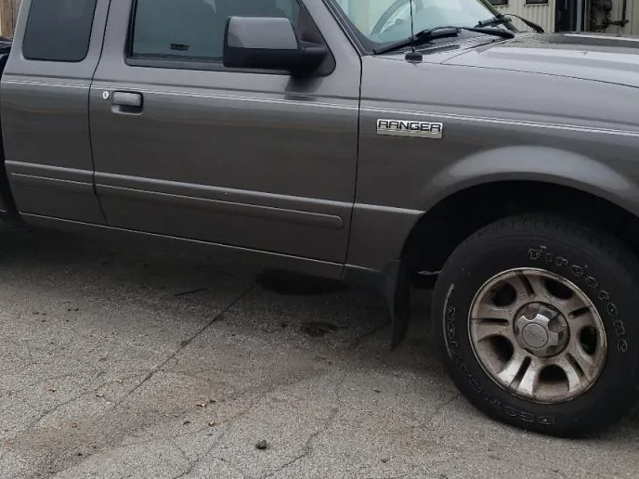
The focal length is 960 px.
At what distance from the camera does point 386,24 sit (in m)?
3.86

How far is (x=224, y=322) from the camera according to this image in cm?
467

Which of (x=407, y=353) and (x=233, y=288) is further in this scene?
(x=233, y=288)

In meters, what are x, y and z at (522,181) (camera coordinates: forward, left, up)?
(3.41, -0.73, 0.21)

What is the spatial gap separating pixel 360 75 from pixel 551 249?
97cm

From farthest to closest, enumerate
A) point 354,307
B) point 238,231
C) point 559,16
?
point 559,16 > point 354,307 > point 238,231

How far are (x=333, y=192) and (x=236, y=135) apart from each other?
1.62 feet

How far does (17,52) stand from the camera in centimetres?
459

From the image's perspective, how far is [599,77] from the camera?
3291 millimetres

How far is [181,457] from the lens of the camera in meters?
3.39

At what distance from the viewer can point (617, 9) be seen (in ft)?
66.1

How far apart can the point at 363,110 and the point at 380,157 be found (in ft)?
0.61

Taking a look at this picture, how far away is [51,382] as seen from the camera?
403cm

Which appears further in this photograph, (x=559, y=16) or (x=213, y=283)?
(x=559, y=16)

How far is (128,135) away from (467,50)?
5.00ft

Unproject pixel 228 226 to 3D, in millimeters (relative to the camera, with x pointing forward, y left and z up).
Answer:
(4083, 389, 55)

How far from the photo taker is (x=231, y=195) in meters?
4.00

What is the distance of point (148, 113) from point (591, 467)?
228 centimetres

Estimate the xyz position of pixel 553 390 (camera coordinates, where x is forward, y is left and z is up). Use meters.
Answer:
(3.48, -0.84, -0.54)

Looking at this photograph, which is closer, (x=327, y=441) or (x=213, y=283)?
(x=327, y=441)

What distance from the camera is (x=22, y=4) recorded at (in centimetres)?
467

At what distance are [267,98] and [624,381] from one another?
5.62 feet

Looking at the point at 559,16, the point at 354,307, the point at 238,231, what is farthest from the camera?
the point at 559,16
